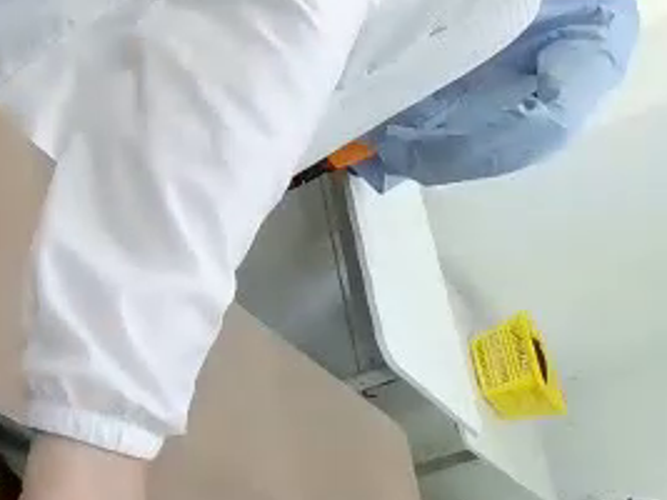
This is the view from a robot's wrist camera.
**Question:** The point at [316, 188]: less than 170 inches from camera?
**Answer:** Yes.

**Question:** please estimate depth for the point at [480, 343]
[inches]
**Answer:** The camera is 100.9 inches from the point at [480, 343].

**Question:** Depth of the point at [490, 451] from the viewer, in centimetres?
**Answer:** It's roughly 234.9 centimetres from the lens.

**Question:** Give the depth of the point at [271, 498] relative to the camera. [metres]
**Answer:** Estimated at 0.921 metres.

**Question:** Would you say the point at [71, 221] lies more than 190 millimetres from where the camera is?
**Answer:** Yes.

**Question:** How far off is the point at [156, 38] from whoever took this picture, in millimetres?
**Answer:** Its depth is about 516 millimetres.

